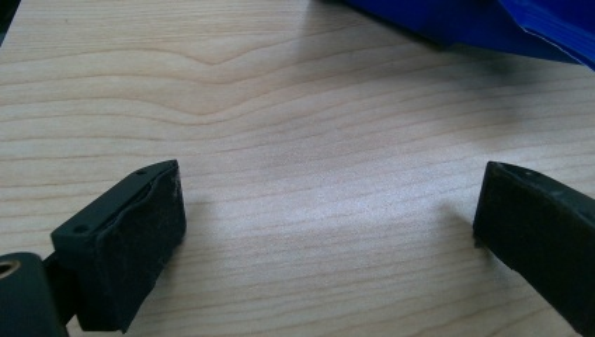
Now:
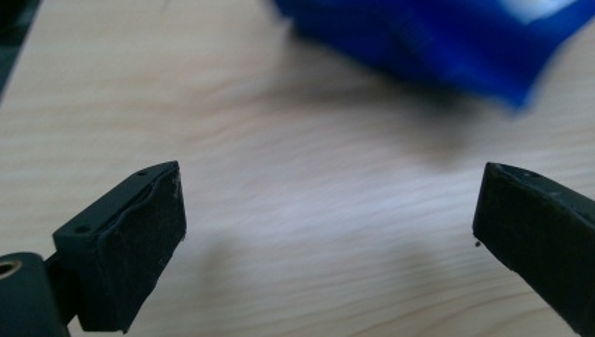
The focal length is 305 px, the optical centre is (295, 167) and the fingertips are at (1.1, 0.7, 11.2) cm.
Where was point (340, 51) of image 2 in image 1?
[376, 15]
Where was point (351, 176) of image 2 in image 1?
[391, 154]
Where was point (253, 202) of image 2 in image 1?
[275, 185]
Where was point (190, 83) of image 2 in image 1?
[203, 50]
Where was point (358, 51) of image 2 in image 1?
[399, 14]
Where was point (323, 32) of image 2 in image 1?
out of view
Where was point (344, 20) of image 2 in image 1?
out of view
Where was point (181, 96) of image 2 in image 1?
[193, 64]
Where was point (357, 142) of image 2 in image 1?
[397, 116]
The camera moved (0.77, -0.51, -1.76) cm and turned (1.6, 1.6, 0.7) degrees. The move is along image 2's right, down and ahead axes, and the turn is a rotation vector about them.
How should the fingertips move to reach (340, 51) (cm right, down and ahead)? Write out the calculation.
In image 1: (376, 15)
Lens distortion: small
Corrected for the turn = (376, 15) rotated by (-1.6, -1.6, -0.7) degrees = (364, 26)
Disparity in y = 26 - 51 = -25 px
Pixels from centre = 26 - 167 = -141 px
Depth = (focal length × move down - pixels from centre × move ahead) / disparity = (305 × (-0.51) - (-141) × (-1.76)) / (-25) = (-155.55 - 248.16) / (-25) = -403.71 / (-25) = 16.1 cm
Right of the camera = (x - centre x) × depth / focal length = (340 - 295) × 16.1 / 305 = 2.4 cm
Down from the camera = (y - centre y) × depth / focal length = (51 - 167) × 16.1 / 305 = -6.1 cm
From the fingertips = (right, down, depth) - fingertips = (2.4, -6.1, 16.1) - (1.1, 0.7, 11.2) = (1.3, -6.8, 4.9) cm
Between the fingers? no
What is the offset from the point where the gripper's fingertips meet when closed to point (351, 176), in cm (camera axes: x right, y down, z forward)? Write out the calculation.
In image 1: (391, 154)
Lens distortion: small
Corrected for the turn = (391, 154) rotated by (-1.6, -1.6, -0.7) degrees = (382, 161)
Disparity in x = 382 - 351 = 31 px
Pixels from centre = 382 - 295 = 87 px
Depth = (focal length × move right - pixels from centre × move ahead) / disparity = (305 × 0.77 - 87 × (-1.76)) / 31 = (234.85 - (-153.12)) / 31 = 387.97 / 31 = 12.5 cm
Right of the camera = (x - centre x) × depth / focal length = (351 - 295) × 12.5 / 305 = 2.3 cm
Down from the camera = (y - centre y) × depth / focal length = (176 - 167) × 12.5 / 305 = 0.4 cm
From the fingertips = (right, down, depth) - fingertips = (2.3, 0.4, 12.5) - (1.1, 0.7, 11.2) = (1.2, -0.3, 1.3) cm
Between the fingers? maybe
